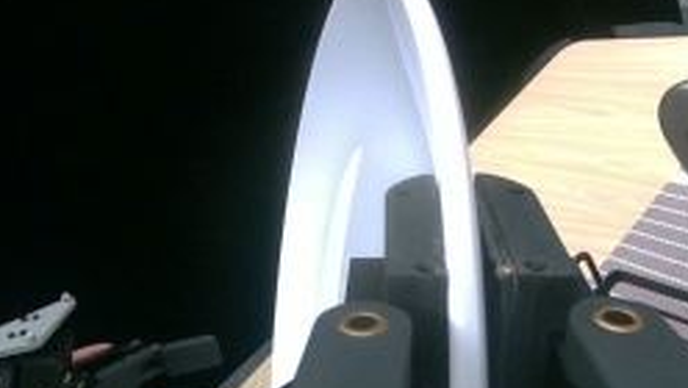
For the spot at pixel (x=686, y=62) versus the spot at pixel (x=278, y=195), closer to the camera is the spot at pixel (x=686, y=62).
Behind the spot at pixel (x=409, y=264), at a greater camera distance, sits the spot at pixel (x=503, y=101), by 152 cm.
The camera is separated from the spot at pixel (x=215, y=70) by 122 cm.
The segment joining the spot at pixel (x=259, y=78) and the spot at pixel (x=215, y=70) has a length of 9 cm.
